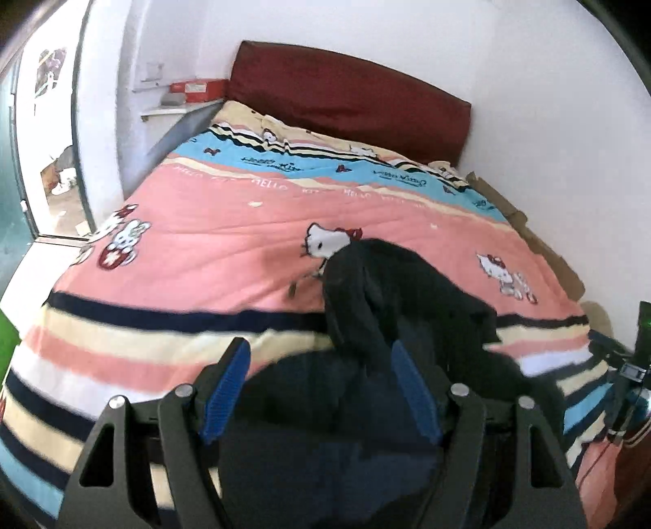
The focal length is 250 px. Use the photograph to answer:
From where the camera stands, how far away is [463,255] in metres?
0.638

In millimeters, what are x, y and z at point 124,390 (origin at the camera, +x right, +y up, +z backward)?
(-226, -132, -199)

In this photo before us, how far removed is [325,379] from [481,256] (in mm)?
675

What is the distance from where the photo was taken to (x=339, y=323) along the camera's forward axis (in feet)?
0.992

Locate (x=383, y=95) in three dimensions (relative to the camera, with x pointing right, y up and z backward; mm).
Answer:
(341, 982, -1075)

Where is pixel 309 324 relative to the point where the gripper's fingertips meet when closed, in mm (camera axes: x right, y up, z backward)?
(-15, -33, -216)

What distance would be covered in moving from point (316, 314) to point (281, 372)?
5.13 inches

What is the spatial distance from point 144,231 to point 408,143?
139.1cm

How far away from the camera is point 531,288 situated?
24.22 inches

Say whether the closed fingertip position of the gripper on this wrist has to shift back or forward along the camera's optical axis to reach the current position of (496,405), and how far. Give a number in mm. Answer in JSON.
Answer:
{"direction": "back", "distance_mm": 68}

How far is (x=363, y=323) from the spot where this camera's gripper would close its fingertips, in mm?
172

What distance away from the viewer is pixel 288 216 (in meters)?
0.546

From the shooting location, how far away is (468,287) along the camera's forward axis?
531 millimetres

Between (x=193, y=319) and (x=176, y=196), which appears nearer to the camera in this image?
(x=193, y=319)

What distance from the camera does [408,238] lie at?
2.024ft

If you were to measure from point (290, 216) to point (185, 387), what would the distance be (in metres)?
0.507

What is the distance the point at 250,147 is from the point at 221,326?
31.72 inches

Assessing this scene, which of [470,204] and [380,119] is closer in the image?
[470,204]

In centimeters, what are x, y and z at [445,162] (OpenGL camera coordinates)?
(78.0, 70.7, -131.1)

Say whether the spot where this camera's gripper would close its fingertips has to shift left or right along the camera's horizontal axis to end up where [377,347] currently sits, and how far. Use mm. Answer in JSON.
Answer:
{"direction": "right", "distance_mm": 66}

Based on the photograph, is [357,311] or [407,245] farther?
[407,245]

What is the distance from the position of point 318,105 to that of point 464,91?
100.5 centimetres

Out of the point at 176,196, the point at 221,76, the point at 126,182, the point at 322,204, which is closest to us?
the point at 176,196

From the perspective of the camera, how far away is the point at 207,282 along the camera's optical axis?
0.347 m

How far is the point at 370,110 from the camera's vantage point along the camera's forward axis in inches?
44.24

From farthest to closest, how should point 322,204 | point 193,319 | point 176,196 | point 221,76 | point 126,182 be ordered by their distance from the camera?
point 221,76 → point 126,182 → point 322,204 → point 176,196 → point 193,319

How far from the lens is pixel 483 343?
0.370m
